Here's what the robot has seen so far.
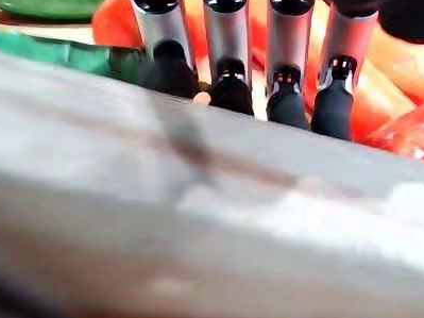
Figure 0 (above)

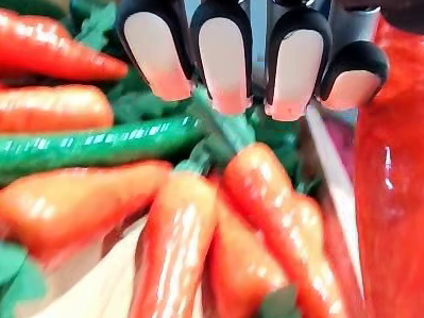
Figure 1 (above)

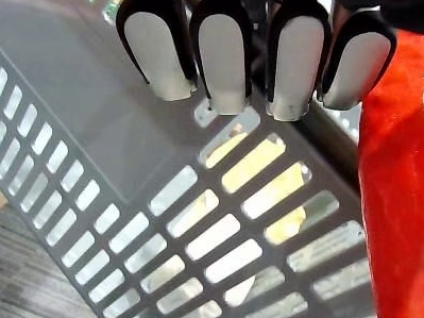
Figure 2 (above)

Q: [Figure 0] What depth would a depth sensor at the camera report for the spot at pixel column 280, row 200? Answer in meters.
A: 0.051
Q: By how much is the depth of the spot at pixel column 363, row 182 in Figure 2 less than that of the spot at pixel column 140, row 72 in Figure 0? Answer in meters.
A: 0.027
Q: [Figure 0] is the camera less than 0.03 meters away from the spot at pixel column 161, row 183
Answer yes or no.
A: no
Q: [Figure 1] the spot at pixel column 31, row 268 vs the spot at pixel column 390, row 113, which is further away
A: spot at pixel column 31, row 268
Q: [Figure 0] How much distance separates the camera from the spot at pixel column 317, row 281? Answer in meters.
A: 0.045
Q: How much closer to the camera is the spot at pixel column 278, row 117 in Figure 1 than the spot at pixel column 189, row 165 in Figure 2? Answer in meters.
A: 0.049
